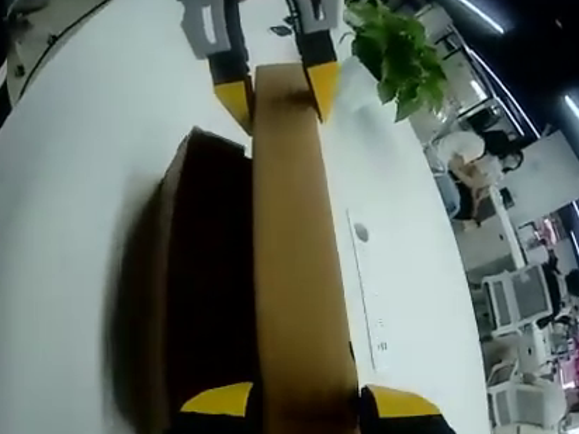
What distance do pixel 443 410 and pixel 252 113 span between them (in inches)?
26.85

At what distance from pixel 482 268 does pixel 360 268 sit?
272.4cm

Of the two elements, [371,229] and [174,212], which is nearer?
[174,212]

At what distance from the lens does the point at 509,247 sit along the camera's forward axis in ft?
7.65

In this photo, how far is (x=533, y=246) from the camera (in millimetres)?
3072

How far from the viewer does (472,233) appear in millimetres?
2719

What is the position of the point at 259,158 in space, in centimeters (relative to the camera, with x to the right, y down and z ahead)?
(-1.8, -3.6, 17.5)

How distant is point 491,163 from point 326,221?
102.42 inches

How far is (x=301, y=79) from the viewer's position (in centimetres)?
22.1

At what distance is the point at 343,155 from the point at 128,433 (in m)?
0.65

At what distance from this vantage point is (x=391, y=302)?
0.53m

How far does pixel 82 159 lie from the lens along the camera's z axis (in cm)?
28.4

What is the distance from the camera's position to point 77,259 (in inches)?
9.35

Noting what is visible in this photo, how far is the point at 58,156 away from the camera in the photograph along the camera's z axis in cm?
26.4

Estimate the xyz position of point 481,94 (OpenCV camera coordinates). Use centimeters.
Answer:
(317.3, -219.3, 393.2)

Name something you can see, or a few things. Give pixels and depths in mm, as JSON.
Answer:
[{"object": "plant", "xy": [397, 47], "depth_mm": 585}, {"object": "open box", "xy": [197, 294], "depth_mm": 211}, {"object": "white power strip", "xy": [370, 287], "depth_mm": 506}, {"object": "table", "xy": [40, 278], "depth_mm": 202}, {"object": "lid", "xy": [298, 278], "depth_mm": 134}]

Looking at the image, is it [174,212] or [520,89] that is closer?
[174,212]
